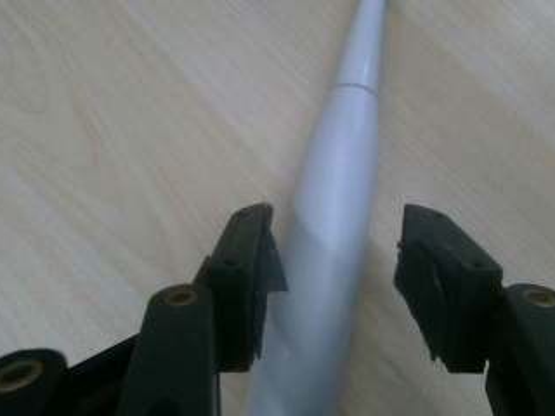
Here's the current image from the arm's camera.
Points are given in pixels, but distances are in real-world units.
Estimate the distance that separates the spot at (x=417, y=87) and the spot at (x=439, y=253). 0.087 m
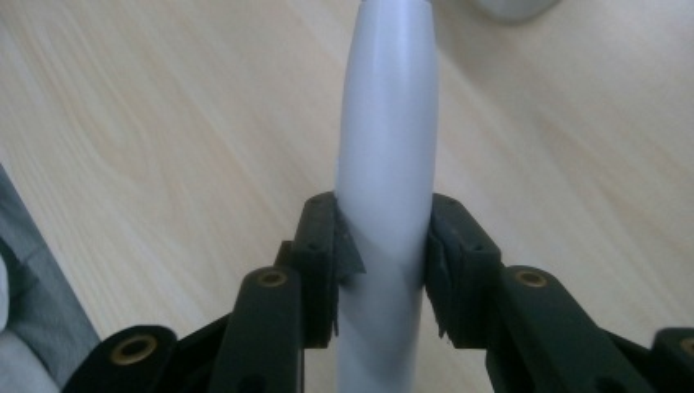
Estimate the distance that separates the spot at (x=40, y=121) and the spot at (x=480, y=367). 0.284 m
